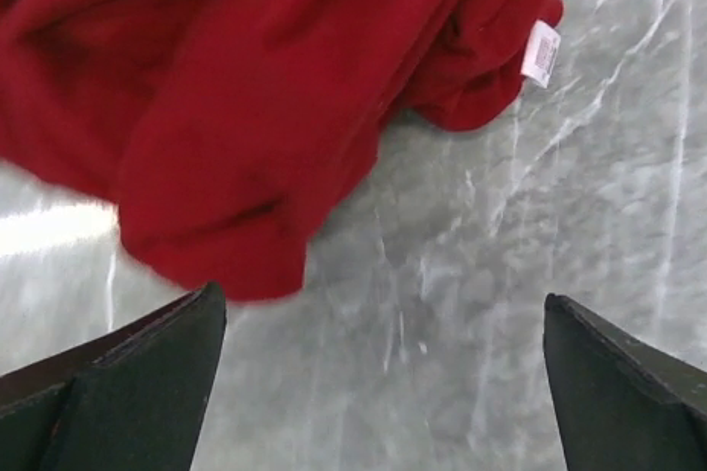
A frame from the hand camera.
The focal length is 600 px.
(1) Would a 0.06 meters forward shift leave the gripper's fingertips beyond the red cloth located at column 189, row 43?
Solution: no
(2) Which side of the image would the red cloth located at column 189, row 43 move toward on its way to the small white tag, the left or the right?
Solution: right
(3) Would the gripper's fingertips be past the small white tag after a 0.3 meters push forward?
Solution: yes
